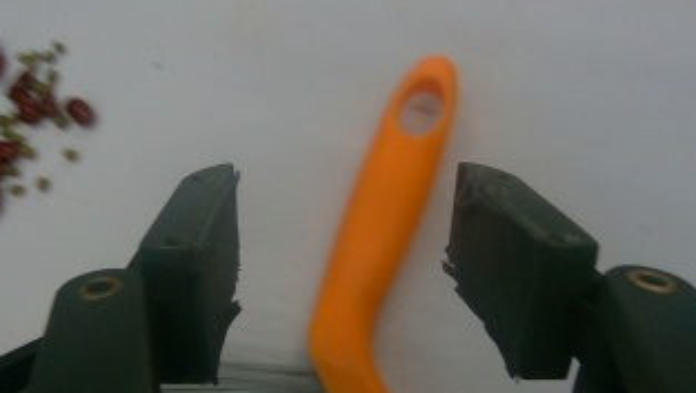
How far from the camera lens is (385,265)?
15.0 cm

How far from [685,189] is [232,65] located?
0.171 meters

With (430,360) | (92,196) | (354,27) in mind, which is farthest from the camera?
(354,27)

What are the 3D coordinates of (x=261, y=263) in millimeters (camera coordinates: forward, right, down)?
(163, -30, 23)

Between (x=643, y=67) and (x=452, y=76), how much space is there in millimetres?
77

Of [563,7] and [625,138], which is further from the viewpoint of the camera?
[563,7]

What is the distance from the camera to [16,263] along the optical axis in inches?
6.45

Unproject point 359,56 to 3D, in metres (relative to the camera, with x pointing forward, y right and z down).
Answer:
(0.195, 0.004, -0.056)

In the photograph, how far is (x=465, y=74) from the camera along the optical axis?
0.627 ft

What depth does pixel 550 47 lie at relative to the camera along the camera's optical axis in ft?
0.640

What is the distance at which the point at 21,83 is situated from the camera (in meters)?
0.193

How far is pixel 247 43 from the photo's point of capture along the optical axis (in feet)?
0.653

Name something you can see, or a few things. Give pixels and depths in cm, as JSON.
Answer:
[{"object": "orange handle", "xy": [374, 240], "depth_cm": 15.1}]

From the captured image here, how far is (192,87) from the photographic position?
191mm

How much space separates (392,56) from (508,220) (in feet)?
0.413

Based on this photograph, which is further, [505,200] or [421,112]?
[421,112]

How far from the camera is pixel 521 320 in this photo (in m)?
0.081

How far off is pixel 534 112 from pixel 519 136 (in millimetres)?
12
